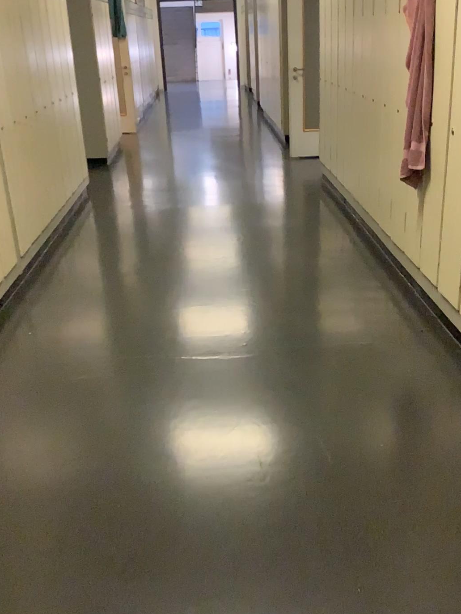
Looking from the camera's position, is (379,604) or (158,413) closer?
(379,604)

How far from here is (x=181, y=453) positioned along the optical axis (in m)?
2.63

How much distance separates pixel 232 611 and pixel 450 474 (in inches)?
37.0

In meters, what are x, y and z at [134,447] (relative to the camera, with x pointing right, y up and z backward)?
(-0.36, -0.53, -2.69)

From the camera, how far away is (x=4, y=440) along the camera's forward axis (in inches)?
110

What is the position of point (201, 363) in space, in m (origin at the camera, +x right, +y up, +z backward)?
(-0.13, -0.27, -3.35)

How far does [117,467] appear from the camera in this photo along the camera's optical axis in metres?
2.57

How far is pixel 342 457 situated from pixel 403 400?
1.62 feet

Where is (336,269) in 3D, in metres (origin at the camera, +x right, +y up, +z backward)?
(0.67, 0.24, -4.52)

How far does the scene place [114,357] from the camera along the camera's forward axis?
346 cm

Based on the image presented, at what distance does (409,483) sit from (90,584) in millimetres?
1073

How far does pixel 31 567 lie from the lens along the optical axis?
6.92 feet

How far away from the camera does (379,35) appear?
14.6 ft

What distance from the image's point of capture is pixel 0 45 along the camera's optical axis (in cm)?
436

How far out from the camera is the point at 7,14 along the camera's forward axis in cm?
458

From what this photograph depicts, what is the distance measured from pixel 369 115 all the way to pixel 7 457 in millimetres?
3305

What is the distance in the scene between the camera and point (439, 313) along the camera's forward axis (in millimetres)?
3638

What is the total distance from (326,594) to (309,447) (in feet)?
2.47

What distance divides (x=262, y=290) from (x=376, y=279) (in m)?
0.70
